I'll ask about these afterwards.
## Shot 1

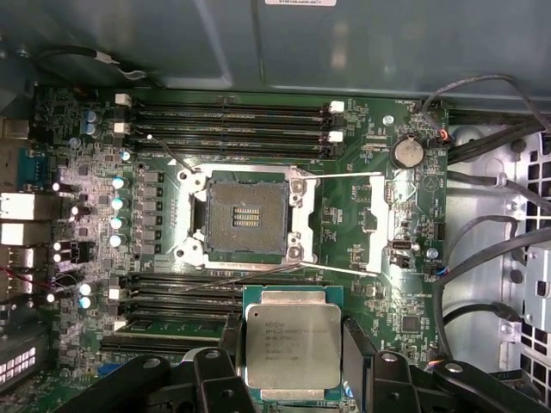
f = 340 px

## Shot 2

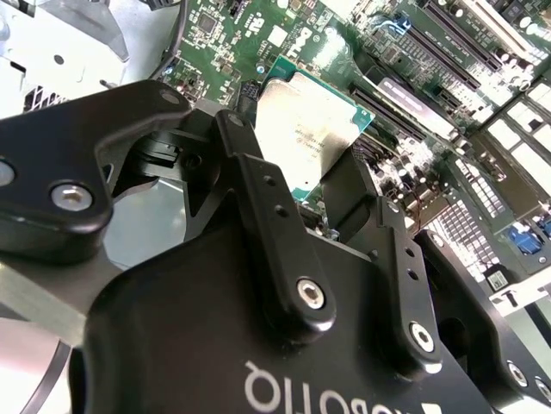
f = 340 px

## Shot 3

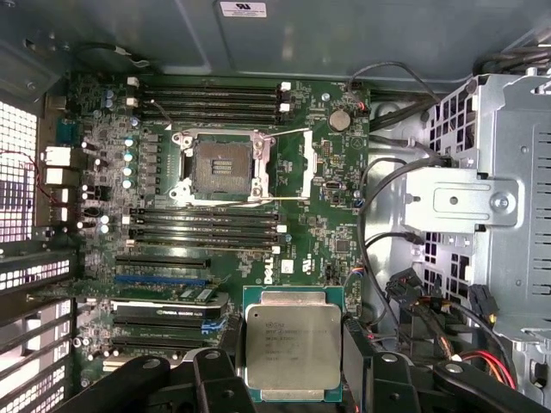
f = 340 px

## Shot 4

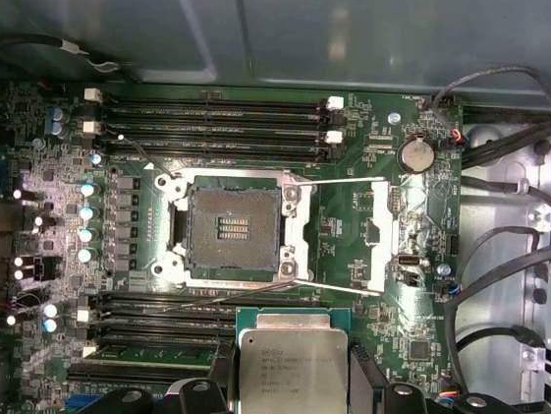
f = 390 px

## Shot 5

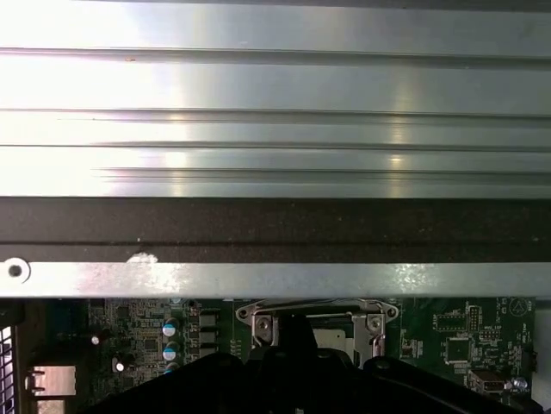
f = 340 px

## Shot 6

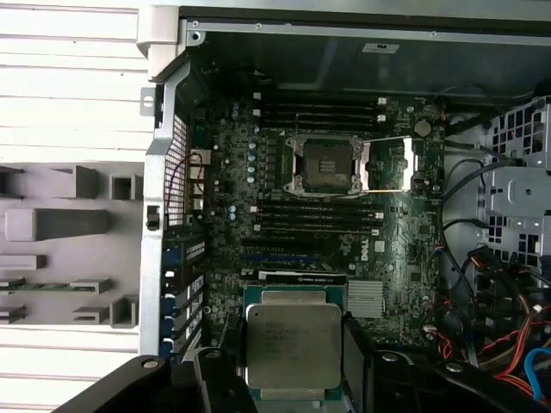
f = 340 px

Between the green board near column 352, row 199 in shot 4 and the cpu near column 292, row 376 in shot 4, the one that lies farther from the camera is the green board.
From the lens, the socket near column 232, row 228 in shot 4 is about 0.25 metres away.
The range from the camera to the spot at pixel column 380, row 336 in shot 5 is 0.21 metres.
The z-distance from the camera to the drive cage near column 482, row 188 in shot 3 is 0.25 metres.
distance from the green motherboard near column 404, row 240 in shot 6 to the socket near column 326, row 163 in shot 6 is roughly 0.13 metres
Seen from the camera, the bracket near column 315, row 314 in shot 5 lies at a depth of 0.22 metres.
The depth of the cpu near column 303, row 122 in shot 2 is 0.15 metres.
